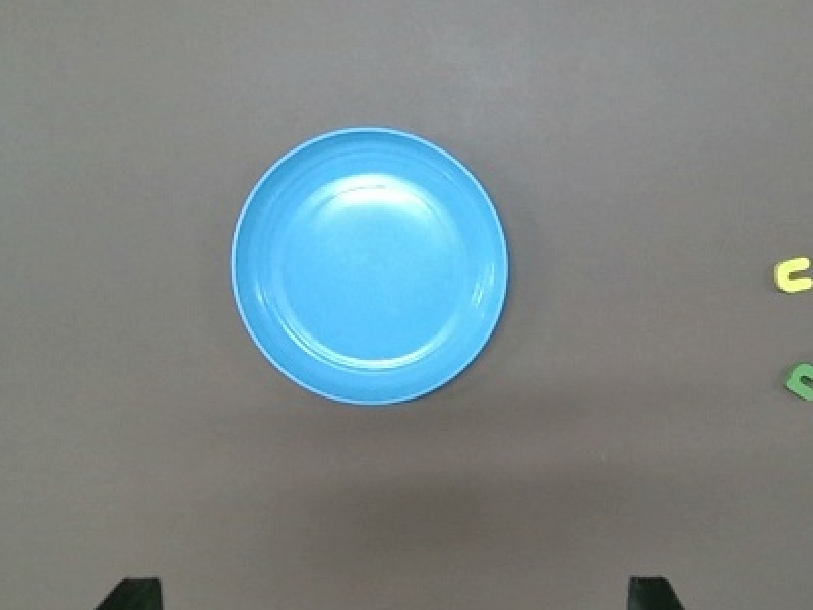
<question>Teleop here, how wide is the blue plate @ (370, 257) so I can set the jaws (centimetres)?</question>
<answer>Somewhere near 19.7 cm.</answer>
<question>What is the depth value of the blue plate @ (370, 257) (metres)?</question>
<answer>Depth: 0.578 m.</answer>
